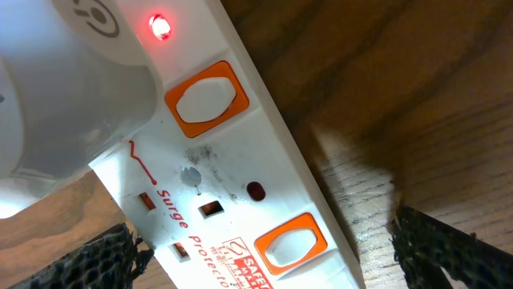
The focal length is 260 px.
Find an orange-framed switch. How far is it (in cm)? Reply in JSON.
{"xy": [207, 98], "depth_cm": 7.4}
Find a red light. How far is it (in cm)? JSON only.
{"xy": [160, 26], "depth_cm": 6.9}
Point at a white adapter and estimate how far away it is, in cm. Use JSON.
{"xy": [55, 88], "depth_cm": 4.5}
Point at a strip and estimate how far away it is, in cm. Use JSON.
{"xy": [240, 185], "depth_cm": 7.9}
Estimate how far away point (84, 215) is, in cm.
13.8
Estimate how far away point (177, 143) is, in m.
0.08
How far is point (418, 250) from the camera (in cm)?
7.2
